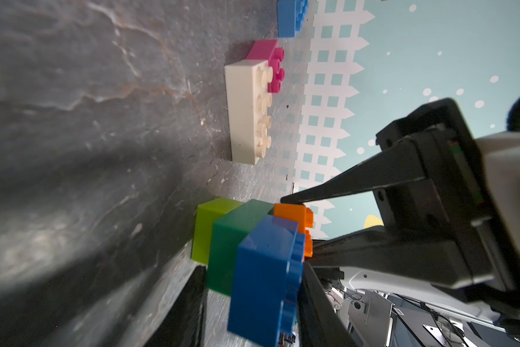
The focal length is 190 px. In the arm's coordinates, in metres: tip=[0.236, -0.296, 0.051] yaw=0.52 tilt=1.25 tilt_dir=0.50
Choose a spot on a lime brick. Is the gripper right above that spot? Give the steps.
Lime brick: pixel (212, 210)
Where the gripper would land: (228, 271)
Gap right in the image ~ 0.019 m, after correcting for the viewing angle (in raw pixels, the point is left of the landing spot)
Gap up in the image ~ 0.017 m
Image right, in the arm's axes = (cos(yaw), sin(yaw)) = (cos(0.52), sin(0.52)) = (0.868, 0.497)
Image up, in the arm's axes = (-sin(yaw), cos(yaw)) = (-0.497, 0.868)
Move = gap right * image right + gap up * image up = 0.019 * (0.868, 0.497) + 0.017 * (-0.497, 0.868) = (0.008, 0.024) m
Target = tip + move = (0.236, -0.296) + (0.008, 0.024) = (0.244, -0.272) m
Distance to move = sqrt(0.008**2 + 0.024**2) = 0.025 m
Lined up (within 0.02 m)? 0.025 >= 0.02, so no
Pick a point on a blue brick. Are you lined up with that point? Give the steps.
Blue brick: pixel (262, 312)
Where the gripper would land: (228, 271)
Gap right in the image ~ -0.013 m, after correcting for the viewing angle (in raw pixels, the point is right of the landing spot)
Gap up in the image ~ 0.000 m
Image right, in the arm's axes = (cos(yaw), sin(yaw)) = (cos(0.52), sin(0.52)) = (0.868, 0.497)
Image up, in the arm's axes = (-sin(yaw), cos(yaw)) = (-0.497, 0.868)
Move = gap right * image right + gap up * image up = -0.013 * (0.868, 0.497) + 0.000 * (-0.497, 0.868) = (-0.011, -0.006) m
Target = tip + move = (0.236, -0.296) + (-0.011, -0.006) = (0.225, -0.302) m
Distance to move = sqrt((-0.011)**2 + (-0.006)**2) = 0.013 m
Lined up (within 0.02 m)? 0.013 < 0.02, so yes
